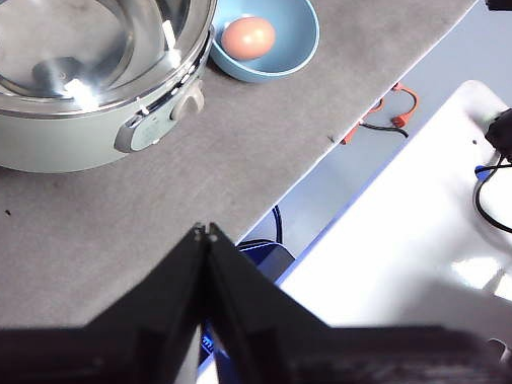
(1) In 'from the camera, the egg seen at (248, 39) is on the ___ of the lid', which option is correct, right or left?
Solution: right
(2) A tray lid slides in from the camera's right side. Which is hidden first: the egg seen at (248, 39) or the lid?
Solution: the egg
